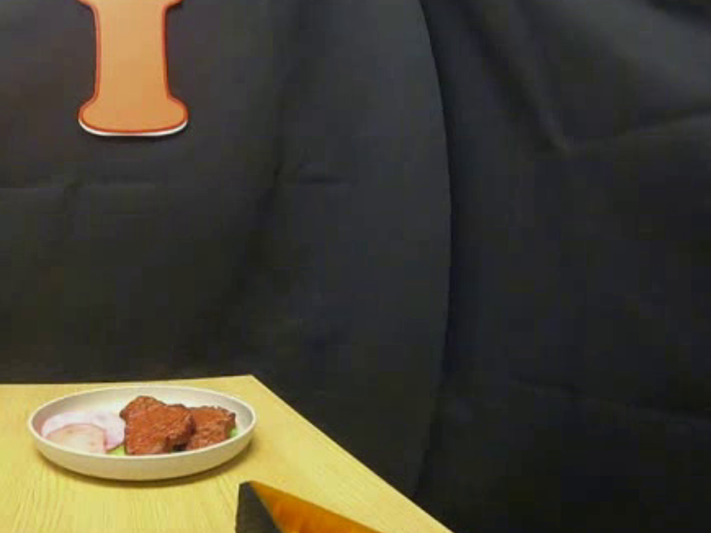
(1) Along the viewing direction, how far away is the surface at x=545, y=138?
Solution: Roughly 74.1 cm from the viewpoint.
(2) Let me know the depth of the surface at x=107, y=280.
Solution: Roughly 70.3 cm from the viewpoint.
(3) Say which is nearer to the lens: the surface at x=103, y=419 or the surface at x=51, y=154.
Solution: I'd say the surface at x=103, y=419.
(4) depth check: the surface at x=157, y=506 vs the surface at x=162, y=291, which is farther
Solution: The surface at x=162, y=291 is deeper.
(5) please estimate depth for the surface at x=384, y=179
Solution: 81.9 cm, roughly.
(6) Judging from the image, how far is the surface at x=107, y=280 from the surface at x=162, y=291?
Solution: Around 8.4 cm.
